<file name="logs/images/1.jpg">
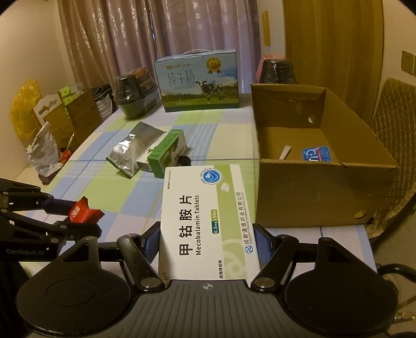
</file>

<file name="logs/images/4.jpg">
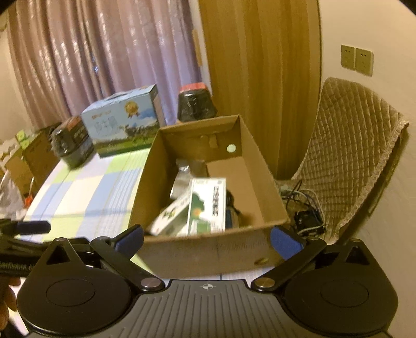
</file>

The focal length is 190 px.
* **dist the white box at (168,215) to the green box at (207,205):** 7.0 cm
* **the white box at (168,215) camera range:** 31.1 cm
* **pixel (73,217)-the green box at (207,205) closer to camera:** the green box at (207,205)
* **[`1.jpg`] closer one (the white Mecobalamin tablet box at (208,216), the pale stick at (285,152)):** the white Mecobalamin tablet box
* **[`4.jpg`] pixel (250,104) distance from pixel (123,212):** 63.0 cm
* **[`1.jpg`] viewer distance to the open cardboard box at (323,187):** 21.5 cm
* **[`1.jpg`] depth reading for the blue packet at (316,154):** 29.4 cm
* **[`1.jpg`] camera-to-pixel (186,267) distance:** 11.1 cm
